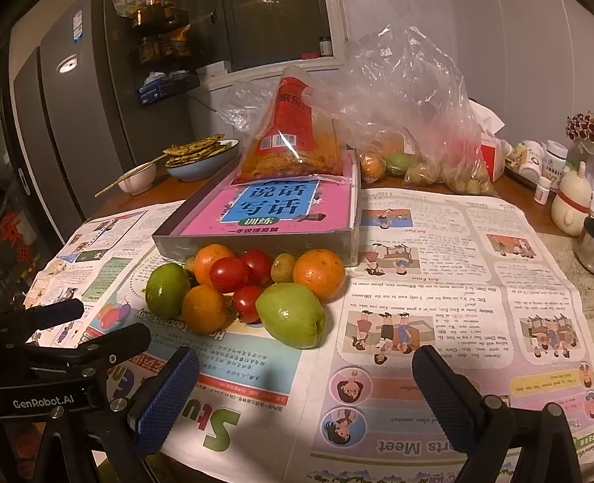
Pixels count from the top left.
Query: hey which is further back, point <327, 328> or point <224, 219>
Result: point <224, 219>
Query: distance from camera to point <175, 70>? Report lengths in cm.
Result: 93.9
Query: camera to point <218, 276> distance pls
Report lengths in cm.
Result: 19.2
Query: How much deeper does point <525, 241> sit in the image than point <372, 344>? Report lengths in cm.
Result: 6.2
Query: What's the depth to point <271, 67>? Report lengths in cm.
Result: 115.2
